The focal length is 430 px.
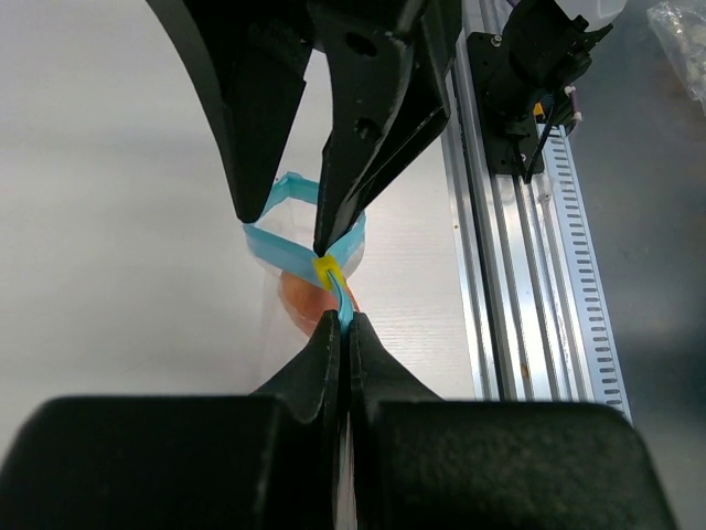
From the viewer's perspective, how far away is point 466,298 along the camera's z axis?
1.465 feet

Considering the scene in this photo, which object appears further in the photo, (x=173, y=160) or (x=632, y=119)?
(x=632, y=119)

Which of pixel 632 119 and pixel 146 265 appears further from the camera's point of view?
pixel 632 119

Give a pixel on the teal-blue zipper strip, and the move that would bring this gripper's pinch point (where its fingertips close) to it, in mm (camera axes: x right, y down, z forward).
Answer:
[343, 303], offset (-2, -8, -3)

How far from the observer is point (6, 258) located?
0.366 m

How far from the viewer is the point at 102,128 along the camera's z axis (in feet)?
1.369

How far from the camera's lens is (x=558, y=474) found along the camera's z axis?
1.19 inches

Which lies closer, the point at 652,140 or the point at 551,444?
the point at 551,444

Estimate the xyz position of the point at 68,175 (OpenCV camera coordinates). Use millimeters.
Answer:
(-267, -88, 398)

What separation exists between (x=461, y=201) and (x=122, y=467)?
480mm

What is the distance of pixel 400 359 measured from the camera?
412 mm

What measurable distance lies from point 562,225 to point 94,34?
552 millimetres

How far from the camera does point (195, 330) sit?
1.250 feet

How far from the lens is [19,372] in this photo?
34.4cm

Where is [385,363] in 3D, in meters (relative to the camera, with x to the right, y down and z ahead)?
(0.007, 0.022, 0.099)

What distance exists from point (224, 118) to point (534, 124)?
0.469 meters

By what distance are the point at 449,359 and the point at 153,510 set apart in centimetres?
41.4

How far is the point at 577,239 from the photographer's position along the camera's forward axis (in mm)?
495
